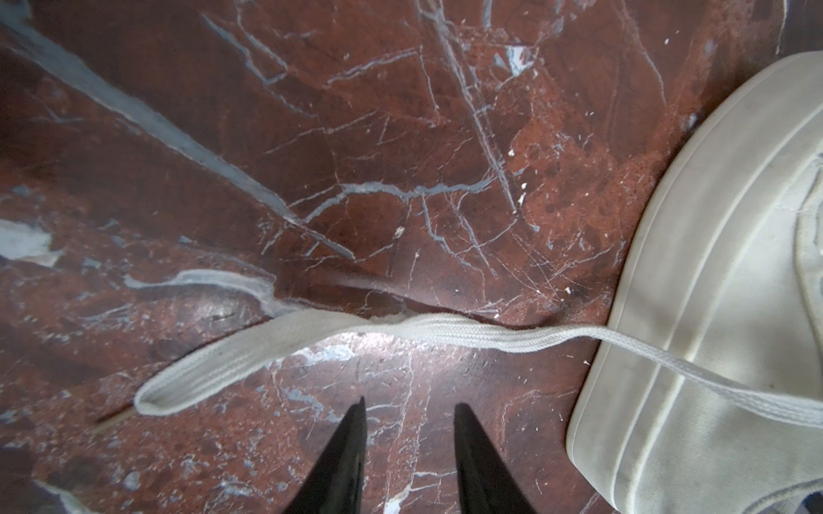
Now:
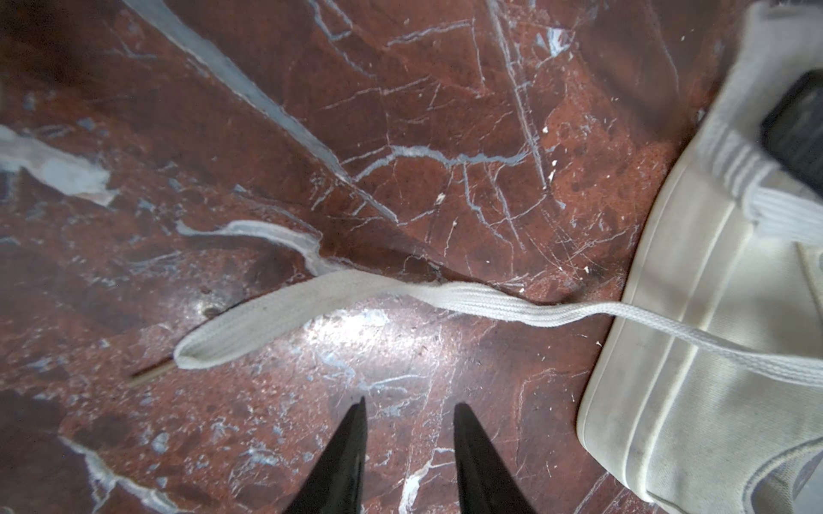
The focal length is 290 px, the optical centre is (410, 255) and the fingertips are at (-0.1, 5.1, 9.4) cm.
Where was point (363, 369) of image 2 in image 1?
[331, 402]
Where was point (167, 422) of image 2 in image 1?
[136, 461]
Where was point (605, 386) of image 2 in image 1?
[593, 407]
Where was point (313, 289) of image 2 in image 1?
[271, 331]
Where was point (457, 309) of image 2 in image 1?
[425, 339]
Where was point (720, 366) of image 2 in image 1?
[709, 395]
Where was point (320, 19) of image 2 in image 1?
[252, 65]
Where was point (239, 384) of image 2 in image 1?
[204, 423]
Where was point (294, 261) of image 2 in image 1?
[249, 305]
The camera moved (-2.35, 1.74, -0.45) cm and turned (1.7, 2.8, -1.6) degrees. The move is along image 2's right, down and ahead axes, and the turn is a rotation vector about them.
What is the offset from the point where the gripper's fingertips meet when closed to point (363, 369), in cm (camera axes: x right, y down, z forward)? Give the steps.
Same point in image 1: (331, 402)
Lens distortion: small
With the camera's turn undone = (331, 402) rotated by (-1.7, -2.8, 1.6) degrees = (310, 413)
Disparity in x = 310 − 363 = -53 px
Pixels from centre = 310 − 410 = -100 px
Depth = (focal length × move right − pixels from centre × move ahead) ÷ disparity = (290 × (-2.35) − (-100) × (-0.45)) ÷ (-53) = (-681.5 − 45) ÷ (-53) = -726.5 ÷ (-53) = 13.7 cm
Right of the camera ≈ -2.2 cm
Down from the camera ≈ 5.0 cm
Offset = (right, down, depth) − fingertips = (-2.2, 5.0, 13.7) − (-0.1, 5.1, 9.4) = (-2.1, -0.1, 4.3) cm
Would closing now pinch that exact spot? no
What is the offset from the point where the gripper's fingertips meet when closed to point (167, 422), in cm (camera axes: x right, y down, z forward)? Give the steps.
Same point in image 1: (136, 461)
Lens distortion: small
With the camera's turn undone = (136, 461) rotated by (-1.7, -2.8, 1.6) degrees = (95, 477)
Disparity in x = 95 − 167 = -72 px
Pixels from centre = 95 − 410 = -315 px
Depth = (focal length × move right − pixels from centre × move ahead) ÷ disparity = (290 × (-2.35) − (-315) × (-0.45)) ÷ (-72) = (-681.5 − 141.75) ÷ (-72) = -823.25 ÷ (-72) = 11.4 cm
Right of the camera ≈ -9.6 cm
Down from the camera ≈ 6.1 cm
Offset = (right, down, depth) − fingertips = (-9.6, 6.1, 11.4) − (-0.1, 5.1, 9.4) = (-9.5, 1.0, 2.0) cm
Would closing now pinch that exact spot? no
